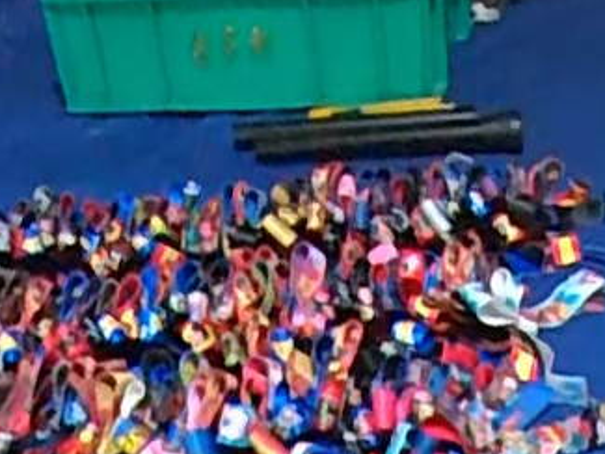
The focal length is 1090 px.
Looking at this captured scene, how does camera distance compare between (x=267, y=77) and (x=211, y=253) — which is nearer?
(x=211, y=253)

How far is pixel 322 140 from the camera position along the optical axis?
97.8 cm

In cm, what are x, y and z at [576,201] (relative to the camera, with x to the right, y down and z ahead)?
(20.4, -1.9, 80.8)

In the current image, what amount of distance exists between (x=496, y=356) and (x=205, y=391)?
0.565 ft

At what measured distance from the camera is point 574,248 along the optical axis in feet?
2.463

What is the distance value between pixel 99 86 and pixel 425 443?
2.118 ft

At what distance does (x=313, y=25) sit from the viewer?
105.1cm

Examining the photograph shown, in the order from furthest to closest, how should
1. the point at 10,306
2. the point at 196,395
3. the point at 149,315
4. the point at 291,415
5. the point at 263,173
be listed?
1. the point at 263,173
2. the point at 10,306
3. the point at 149,315
4. the point at 196,395
5. the point at 291,415

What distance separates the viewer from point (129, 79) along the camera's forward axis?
3.536ft

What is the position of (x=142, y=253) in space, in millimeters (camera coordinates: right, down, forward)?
(-114, 19, 783)

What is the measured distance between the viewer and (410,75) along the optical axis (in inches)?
41.03

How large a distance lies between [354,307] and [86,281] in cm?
20.3

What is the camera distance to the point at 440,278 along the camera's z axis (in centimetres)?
71.4

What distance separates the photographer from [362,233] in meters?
0.760

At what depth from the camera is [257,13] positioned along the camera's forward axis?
1.017 meters

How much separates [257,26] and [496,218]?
37.1 centimetres

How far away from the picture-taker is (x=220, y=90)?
1.079 metres

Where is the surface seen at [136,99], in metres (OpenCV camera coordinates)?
(-0.164, -0.127, 1.092)

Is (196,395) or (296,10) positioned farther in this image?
(296,10)

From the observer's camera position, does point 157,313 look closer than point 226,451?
No

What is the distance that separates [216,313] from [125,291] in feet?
0.209

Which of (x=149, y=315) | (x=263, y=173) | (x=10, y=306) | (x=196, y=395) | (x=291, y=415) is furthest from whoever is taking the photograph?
(x=263, y=173)

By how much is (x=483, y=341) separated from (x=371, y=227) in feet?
0.443
